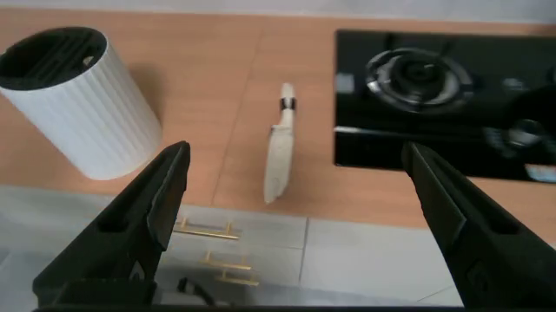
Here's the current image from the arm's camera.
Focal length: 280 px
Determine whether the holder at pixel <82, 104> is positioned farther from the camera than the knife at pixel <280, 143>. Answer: No
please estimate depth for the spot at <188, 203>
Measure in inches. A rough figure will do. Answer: 17
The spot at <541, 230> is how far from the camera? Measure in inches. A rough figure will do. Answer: 16
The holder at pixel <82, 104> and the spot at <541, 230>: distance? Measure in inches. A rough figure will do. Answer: 26
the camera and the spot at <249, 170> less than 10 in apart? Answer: No
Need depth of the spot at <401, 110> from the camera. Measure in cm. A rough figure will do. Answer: 52
